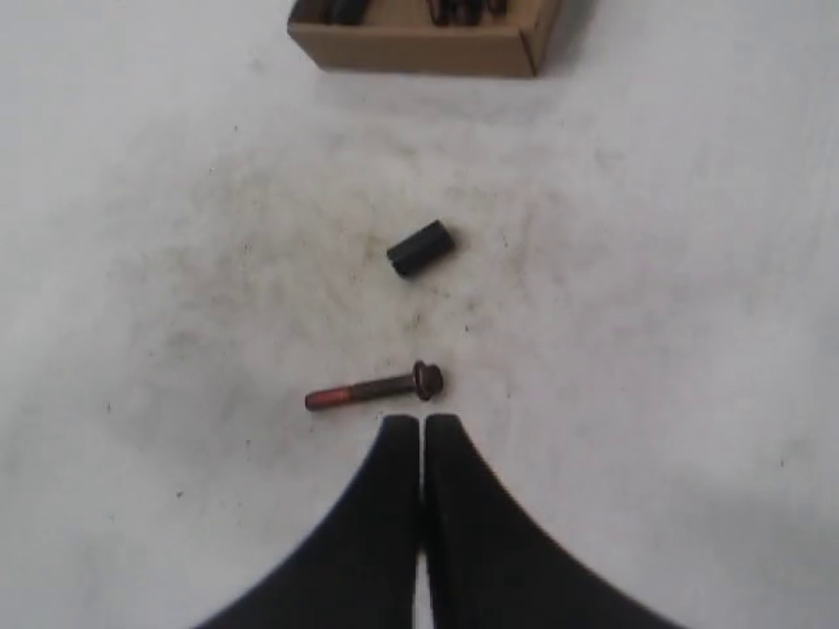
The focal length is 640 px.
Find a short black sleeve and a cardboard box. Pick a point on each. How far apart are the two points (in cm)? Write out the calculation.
Short black sleeve: pixel (420, 247), depth ≈ 33.4 cm
Cardboard box: pixel (420, 46), depth ≈ 36.7 cm
Gap across the image ≈ 11.6 cm
Depth gap = 36.7 - 33.4 = 3.3 cm
Total distance = √(gap across the image² + depth gap²) = √(11.6² + 3.3²) = 12.1 cm
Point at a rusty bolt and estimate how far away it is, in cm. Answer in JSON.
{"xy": [374, 389], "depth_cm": 32.0}
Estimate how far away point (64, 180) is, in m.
0.469
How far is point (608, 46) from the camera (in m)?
0.358
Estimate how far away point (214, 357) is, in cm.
37.0
